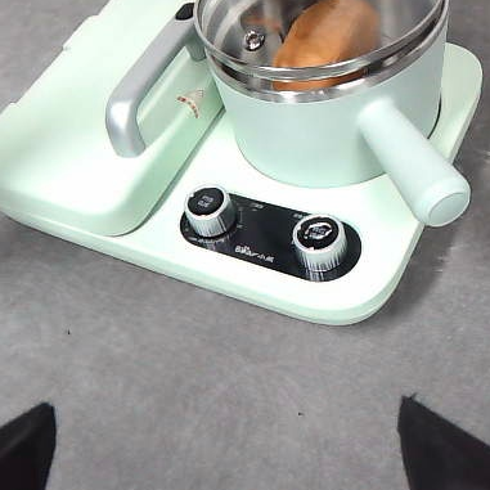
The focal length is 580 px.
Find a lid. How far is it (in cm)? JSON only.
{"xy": [286, 28], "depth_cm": 38.4}
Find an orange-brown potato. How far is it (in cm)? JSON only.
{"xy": [335, 31], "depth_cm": 37.2}
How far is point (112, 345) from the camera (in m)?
0.454
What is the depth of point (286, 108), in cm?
35.9
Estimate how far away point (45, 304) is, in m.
0.493
